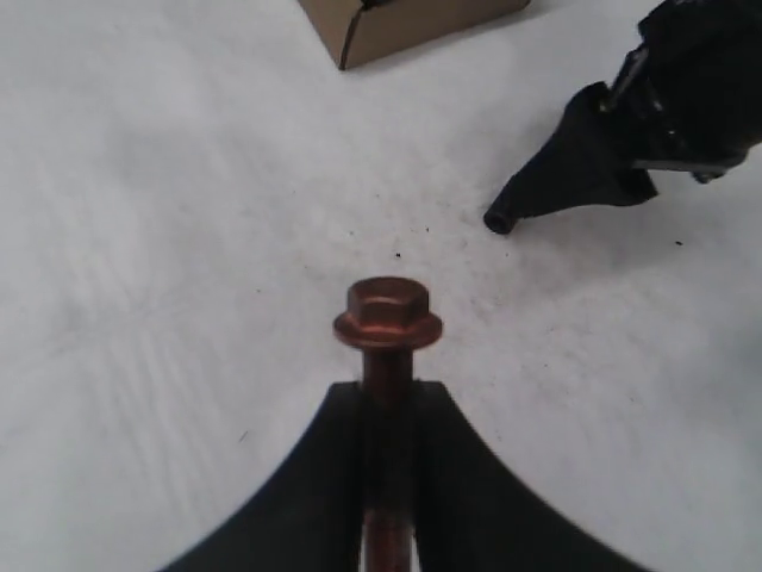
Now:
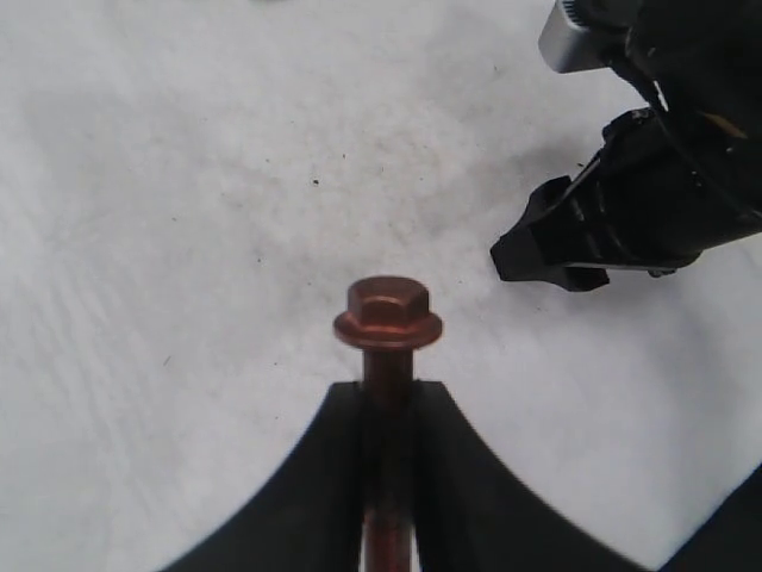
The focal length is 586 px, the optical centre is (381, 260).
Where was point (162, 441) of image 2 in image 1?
hidden
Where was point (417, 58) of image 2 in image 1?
[504, 131]
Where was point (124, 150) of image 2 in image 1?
[215, 222]
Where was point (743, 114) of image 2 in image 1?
moved
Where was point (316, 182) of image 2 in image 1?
[398, 256]
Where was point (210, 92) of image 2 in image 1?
[299, 165]
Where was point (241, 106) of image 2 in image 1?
[328, 179]
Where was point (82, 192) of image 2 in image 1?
[174, 262]
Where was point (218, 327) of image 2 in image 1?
[294, 403]
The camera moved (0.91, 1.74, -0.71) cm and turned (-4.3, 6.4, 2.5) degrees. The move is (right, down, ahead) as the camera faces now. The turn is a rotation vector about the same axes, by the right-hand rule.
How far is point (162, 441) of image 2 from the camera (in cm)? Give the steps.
Match in image 1: hidden, so can't triangulate
Depth ≈ 26.5 cm
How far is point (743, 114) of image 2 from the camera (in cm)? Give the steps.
Match in image 1: it moved, so can't triangulate
Depth ≈ 18.3 cm
